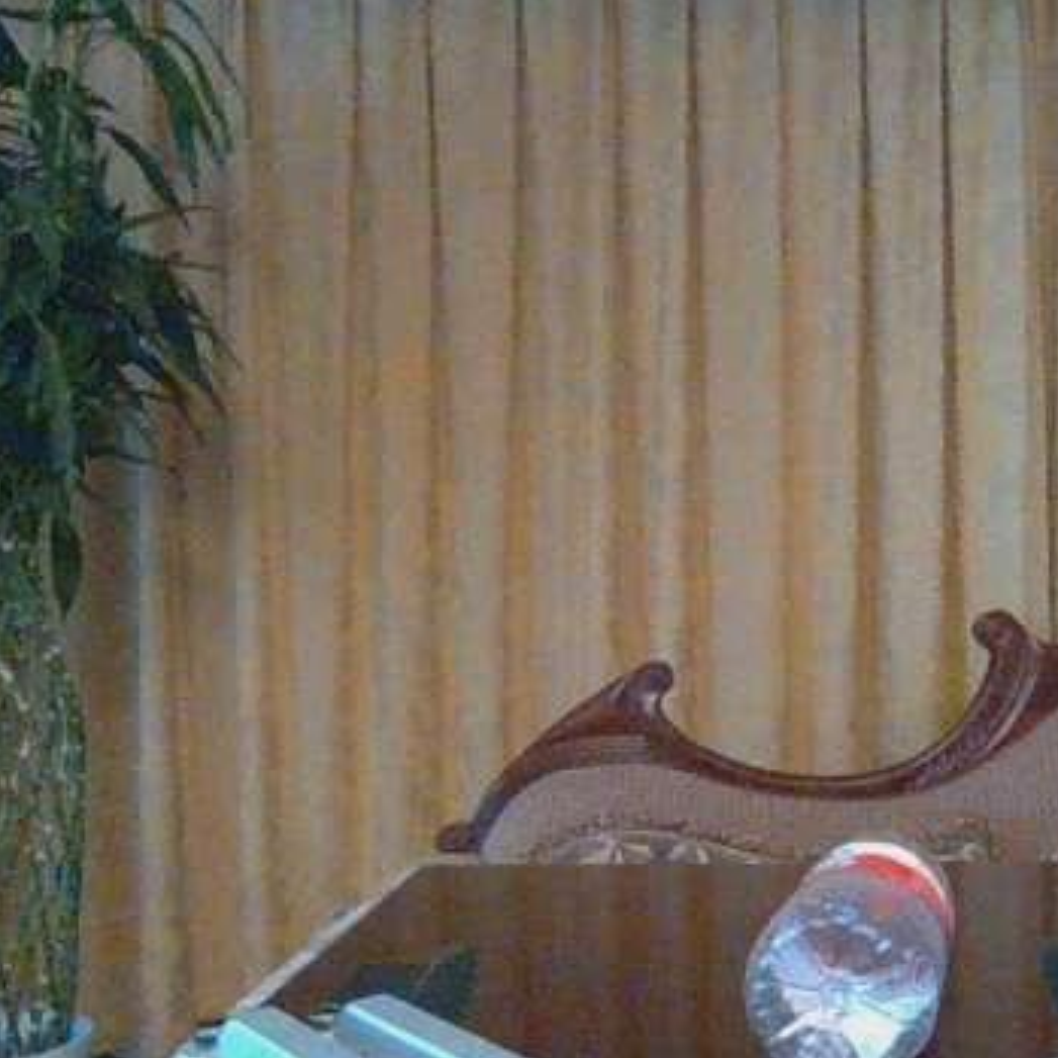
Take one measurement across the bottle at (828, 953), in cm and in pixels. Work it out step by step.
True size ≈ 6.6 cm
Endpoints: (754, 946), (950, 965)
Apparent size = √((950 − 754)² + (965 − 946)²) = 197 px
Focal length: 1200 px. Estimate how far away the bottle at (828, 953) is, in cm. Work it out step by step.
Distance from the camera = focal length × true size ÷ apparent size = 1200 × 6.6 ÷ 197 = 40.2 cm
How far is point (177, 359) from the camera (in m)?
1.978
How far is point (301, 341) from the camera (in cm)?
242.8
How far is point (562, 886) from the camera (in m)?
0.682
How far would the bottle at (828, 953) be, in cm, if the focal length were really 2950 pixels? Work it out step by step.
Distance from the camera = focal length × true size ÷ apparent size = 2950 × 6.6 ÷ 197 = 98.8 cm
